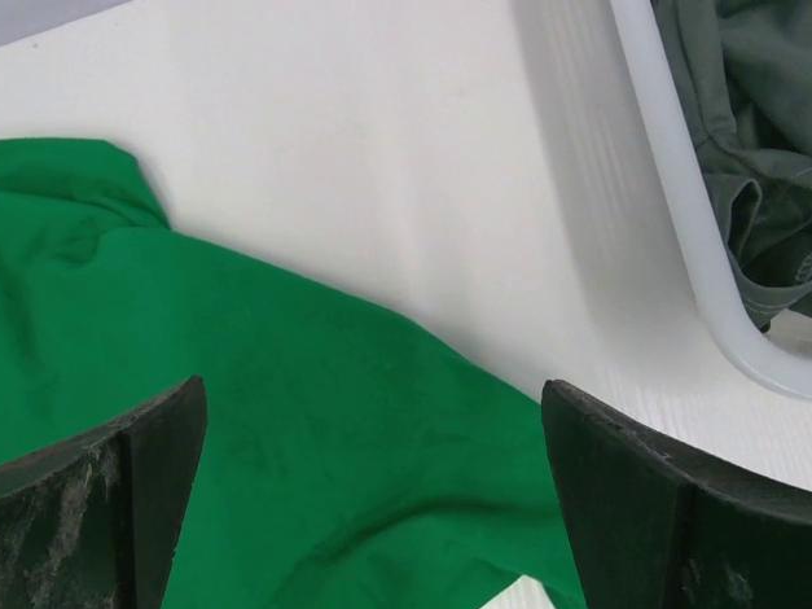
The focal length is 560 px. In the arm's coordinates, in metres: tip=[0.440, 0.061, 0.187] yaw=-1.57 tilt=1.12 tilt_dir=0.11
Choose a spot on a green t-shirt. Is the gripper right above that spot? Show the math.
Green t-shirt: pixel (267, 429)
Going straight down, the gripper lands at: (444, 422)
Error right in the picture ≈ -0.103 m
Error up in the picture ≈ -0.003 m
Picture right, in the arm's axes = (cos(yaw), sin(yaw)) = (cos(-1.57), sin(-1.57)) = (0.001, -1.000)
Picture up, in the arm's axes = (-sin(yaw), cos(yaw)) = (1.000, 0.001)
Move = error right × picture right + error up × picture up = -0.103 × (0.001, -1.000) + (-0.003) × (1.000, 0.001) = (-0.003, 0.103) m
Target = tip + move = (0.440, 0.061) + (-0.003, 0.103) = (0.437, 0.164) m
Distance to move = √((-0.003)² + 0.103²) = 0.103 m
Lined up (within 0.02 m)? 0.103 ≥ 0.02, so no
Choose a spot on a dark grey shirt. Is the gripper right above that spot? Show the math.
Dark grey shirt: pixel (810, 141)
Going straight down, the gripper lands at: (444, 422)
Error right in the picture ≈ 0.160 m
Error up in the picture ≈ 0.106 m
Picture right, in the arm's axes = (cos(yaw), sin(yaw)) = (cos(-1.57), sin(-1.57)) = (0.001, -1.000)
Picture up, in the arm's axes = (-sin(yaw), cos(yaw)) = (1.000, 0.001)
Move = error right × picture right + error up × picture up = 0.160 × (0.001, -1.000) + 0.106 × (1.000, 0.001) = (0.106, -0.160) m
Target = tip + move = (0.440, 0.061) + (0.106, -0.160) = (0.546, -0.099) m
Distance to move = √(0.106² + (-0.160)²) = 0.192 m
Lined up (within 0.02 m)? 0.192 ≥ 0.02, so no
